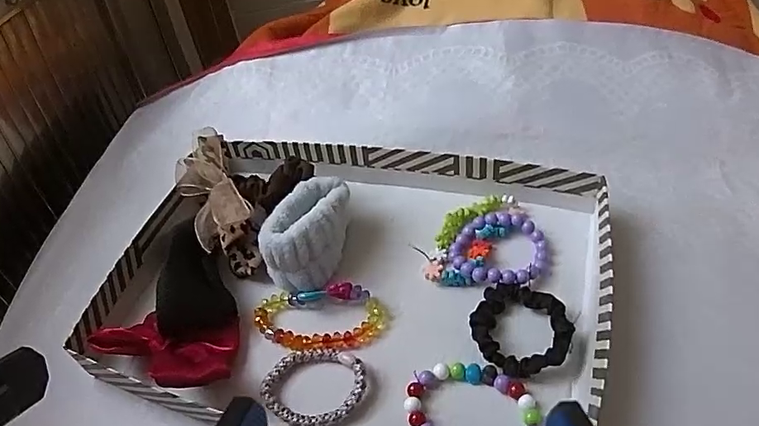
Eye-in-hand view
To slide the black scrunchie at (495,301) away from the centre of the photo, which side of it should I push, left or right?
left

Suppose the black scrunchie moved straight down the image without any sideways drift. Would it end up in the left half of the frame?
no

